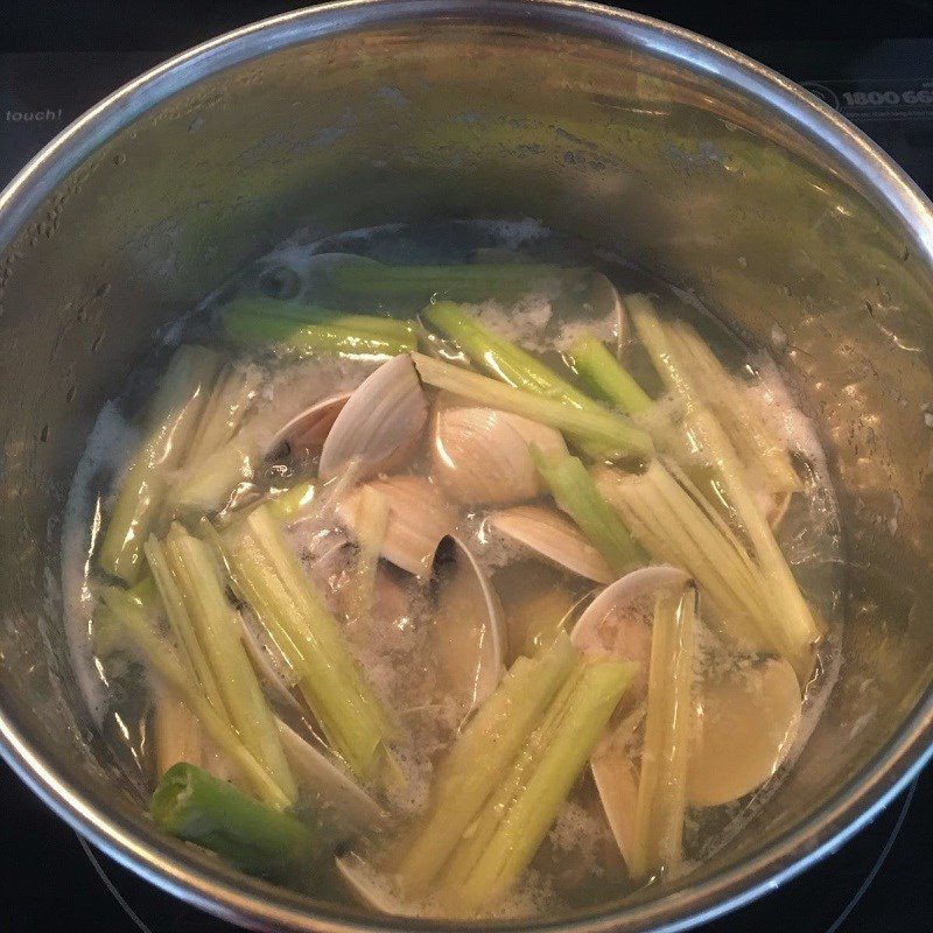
Based on the photo, the length of the bruised lemongrass stem located at [737, 495] is estimated at 0.107 m.
The photo places the clam shell located at [468, 624] at a depth of 0.338 m.
